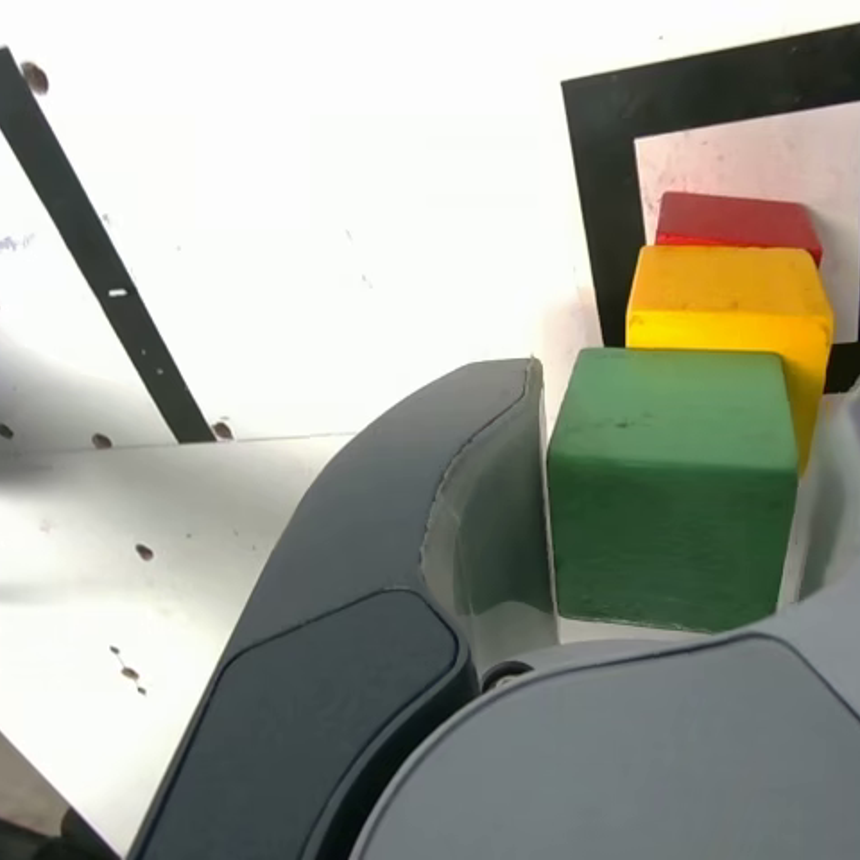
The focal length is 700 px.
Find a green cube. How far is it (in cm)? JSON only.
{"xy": [674, 486], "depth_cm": 11.3}
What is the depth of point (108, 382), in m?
0.29
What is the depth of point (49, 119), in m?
0.23
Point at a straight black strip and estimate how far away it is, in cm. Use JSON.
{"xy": [92, 253], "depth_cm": 25.5}
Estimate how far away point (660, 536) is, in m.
0.12
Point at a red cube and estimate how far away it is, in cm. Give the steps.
Pixel: (739, 219)
Opposite edges: (660, 213), (820, 237)
Span in pixels = √((820 − 660)² + (237 − 213)²) = 162 px
True span ≈ 4.1 cm
Distance from the camera = focal length × true span / span in pixels = 700 × 4.1 / 162 = 17.7 cm
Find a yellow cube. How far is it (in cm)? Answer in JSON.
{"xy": [726, 305], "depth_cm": 13.9}
